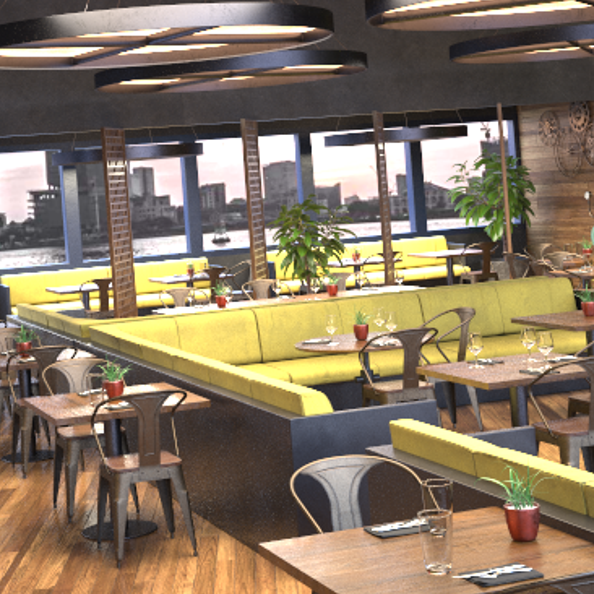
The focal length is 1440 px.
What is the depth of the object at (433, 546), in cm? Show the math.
Edge pixels: (435, 508), (435, 575)
Physical size: about 20.2 cm
Size in pixels = 575 - 508 = 67 px
Distance from the camera = focal length * physical size / size in pixels = 1440 * 20.2 / 67 = 434.1 cm
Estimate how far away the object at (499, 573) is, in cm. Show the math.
Edge pixels: (455, 576), (543, 577)
Physical size: about 25.9 cm
Size in pixels = sqrt((543 - 455)^2 + (577 - 576)^2) = 88 px
Distance from the camera = focal length * physical size / size in pixels = 1440 * 25.9 / 88 = 423.8 cm
